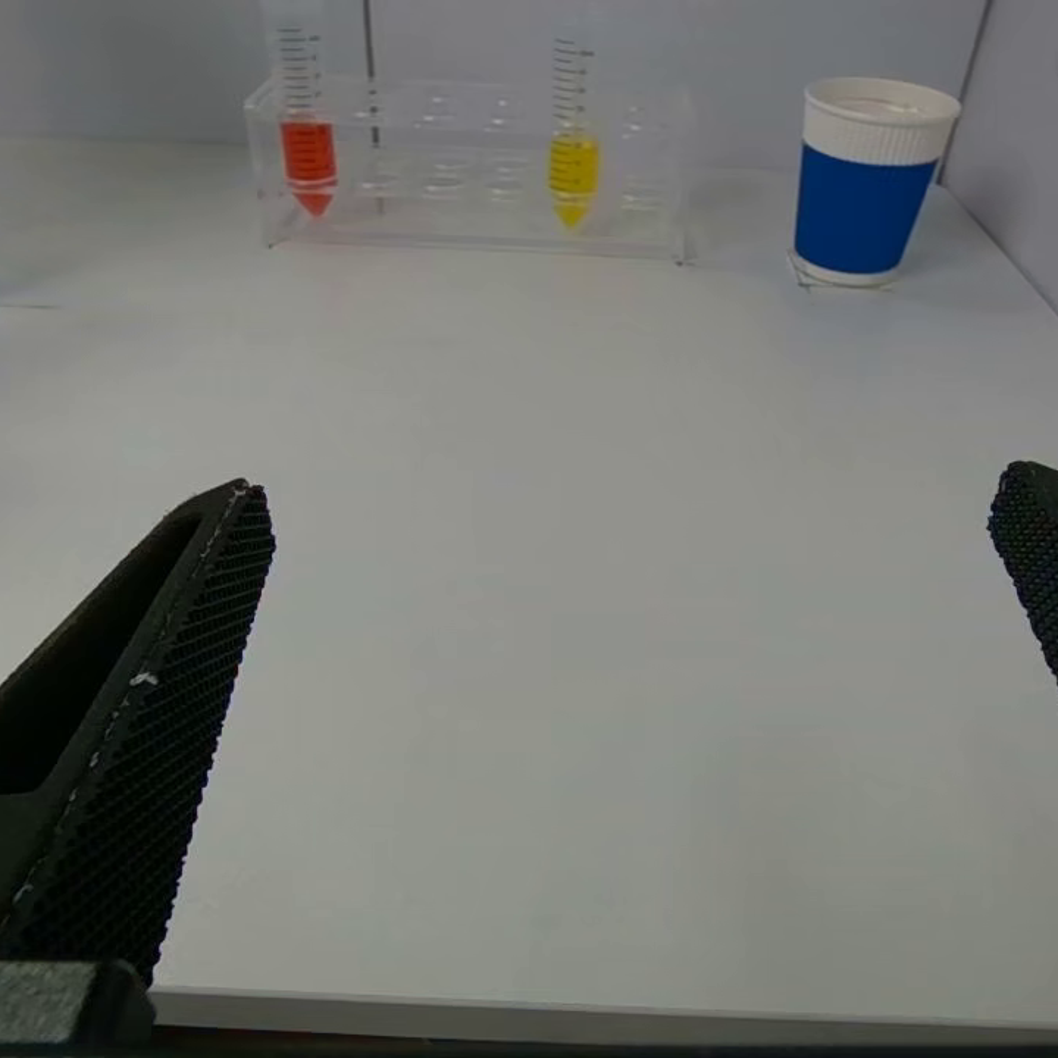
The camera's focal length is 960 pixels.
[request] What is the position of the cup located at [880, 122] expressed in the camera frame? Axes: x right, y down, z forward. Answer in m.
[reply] (0.154, -0.200, 0.454)
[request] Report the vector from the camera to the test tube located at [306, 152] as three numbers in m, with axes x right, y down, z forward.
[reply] (-0.135, -0.209, 0.512)
